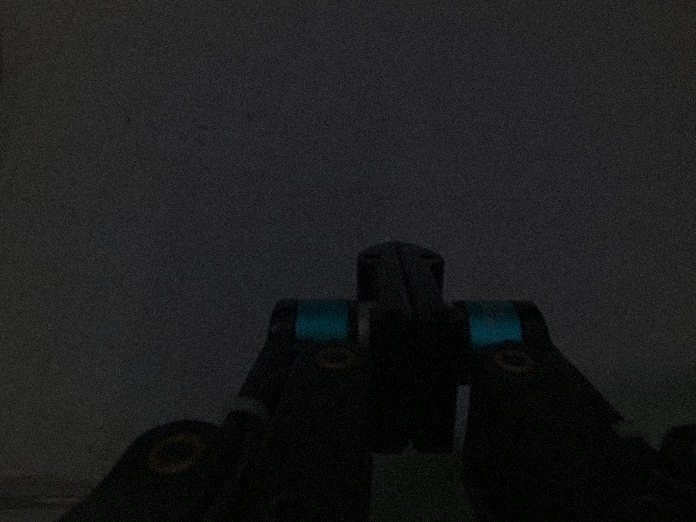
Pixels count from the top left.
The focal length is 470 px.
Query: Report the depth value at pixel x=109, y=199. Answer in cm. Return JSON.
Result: {"result_cm": 14.1}
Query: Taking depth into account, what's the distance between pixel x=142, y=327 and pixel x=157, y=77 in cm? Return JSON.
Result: {"result_cm": 8.0}
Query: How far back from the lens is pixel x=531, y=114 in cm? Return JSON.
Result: {"result_cm": 14.2}
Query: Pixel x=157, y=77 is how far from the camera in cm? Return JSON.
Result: {"result_cm": 15.0}
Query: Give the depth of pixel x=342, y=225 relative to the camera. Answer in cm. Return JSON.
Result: {"result_cm": 13.6}
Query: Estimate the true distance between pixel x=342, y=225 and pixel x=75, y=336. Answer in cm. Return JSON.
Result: {"result_cm": 8.1}
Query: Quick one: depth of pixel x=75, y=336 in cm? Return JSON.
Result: {"result_cm": 13.2}
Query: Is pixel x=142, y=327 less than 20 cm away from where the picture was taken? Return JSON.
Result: {"result": true}
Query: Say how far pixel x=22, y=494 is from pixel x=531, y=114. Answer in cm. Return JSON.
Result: {"result_cm": 17.7}
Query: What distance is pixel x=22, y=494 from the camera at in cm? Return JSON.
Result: {"result_cm": 12.3}
